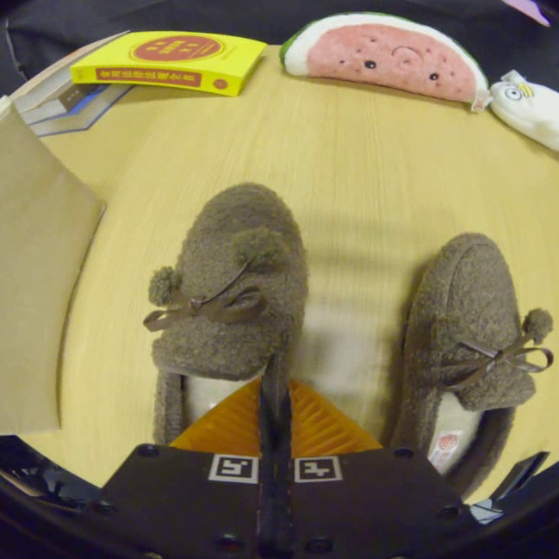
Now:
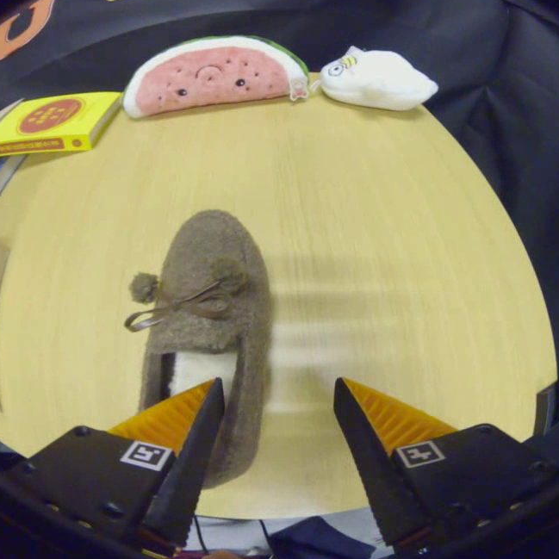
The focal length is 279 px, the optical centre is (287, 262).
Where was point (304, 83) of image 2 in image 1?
[484, 97]
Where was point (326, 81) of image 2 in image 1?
[502, 101]
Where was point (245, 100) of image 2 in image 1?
[425, 94]
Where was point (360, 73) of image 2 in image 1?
[538, 107]
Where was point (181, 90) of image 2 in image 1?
[369, 62]
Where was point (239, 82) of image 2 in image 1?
[433, 75]
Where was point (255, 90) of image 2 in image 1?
[443, 88]
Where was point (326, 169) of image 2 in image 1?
[517, 200]
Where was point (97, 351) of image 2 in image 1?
hidden
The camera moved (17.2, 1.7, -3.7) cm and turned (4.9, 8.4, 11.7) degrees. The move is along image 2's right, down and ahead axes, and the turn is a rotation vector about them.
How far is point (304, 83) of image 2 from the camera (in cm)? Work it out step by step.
Match in image 1: (484, 97)
Lens distortion: too large to triangulate
Depth by eye ≈ 36.6 cm
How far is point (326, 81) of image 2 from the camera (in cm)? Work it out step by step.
Match in image 1: (502, 101)
Lens distortion: too large to triangulate
Depth by eye ≈ 37.0 cm
